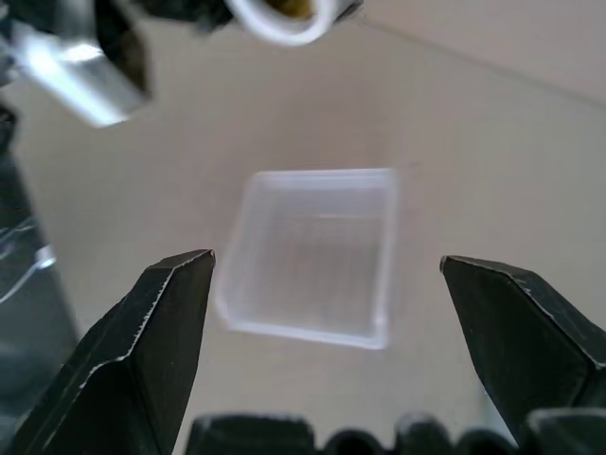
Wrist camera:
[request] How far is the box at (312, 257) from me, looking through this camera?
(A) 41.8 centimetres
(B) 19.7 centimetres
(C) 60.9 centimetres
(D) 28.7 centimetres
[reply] D
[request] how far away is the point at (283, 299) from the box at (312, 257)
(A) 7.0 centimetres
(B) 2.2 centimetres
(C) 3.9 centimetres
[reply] C
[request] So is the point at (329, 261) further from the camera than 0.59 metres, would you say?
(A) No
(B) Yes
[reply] A
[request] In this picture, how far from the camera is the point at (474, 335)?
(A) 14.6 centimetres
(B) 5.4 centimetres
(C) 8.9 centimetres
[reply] C
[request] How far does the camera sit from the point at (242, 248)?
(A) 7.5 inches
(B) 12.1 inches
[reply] B
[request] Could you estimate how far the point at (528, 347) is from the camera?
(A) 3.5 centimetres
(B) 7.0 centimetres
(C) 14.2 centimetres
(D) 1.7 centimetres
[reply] B
